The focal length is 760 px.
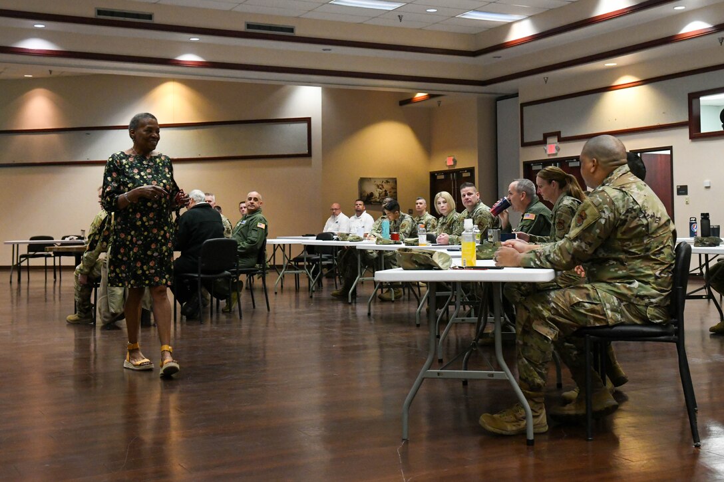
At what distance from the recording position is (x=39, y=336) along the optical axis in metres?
6.18

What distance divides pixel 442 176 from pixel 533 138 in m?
2.62

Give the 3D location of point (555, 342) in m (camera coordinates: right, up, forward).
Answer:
(0.81, -0.42, 3.17)

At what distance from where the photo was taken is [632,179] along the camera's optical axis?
3.14 metres

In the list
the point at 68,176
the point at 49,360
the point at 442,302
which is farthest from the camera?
the point at 68,176

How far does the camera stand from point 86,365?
15.9ft

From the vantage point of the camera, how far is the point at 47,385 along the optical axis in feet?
14.0

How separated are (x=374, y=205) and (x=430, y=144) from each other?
6.22ft

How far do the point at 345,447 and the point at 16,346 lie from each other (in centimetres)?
368

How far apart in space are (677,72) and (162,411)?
379 inches

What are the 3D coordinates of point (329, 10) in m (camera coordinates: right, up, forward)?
(-0.46, 3.30, 10.84)

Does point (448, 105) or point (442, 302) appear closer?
point (442, 302)

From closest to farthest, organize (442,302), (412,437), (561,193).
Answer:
(412,437) → (561,193) → (442,302)

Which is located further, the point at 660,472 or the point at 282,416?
the point at 282,416

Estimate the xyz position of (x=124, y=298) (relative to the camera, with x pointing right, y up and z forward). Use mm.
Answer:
(-2074, -499, 6590)

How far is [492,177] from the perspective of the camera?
14602 millimetres

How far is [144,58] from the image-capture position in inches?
426

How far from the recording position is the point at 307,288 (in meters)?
10.4

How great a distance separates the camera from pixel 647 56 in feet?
35.9

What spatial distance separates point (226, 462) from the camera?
2.83m

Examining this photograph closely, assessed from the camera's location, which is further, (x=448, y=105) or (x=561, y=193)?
(x=448, y=105)

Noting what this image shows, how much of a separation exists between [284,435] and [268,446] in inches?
6.3

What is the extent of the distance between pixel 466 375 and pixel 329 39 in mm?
9089
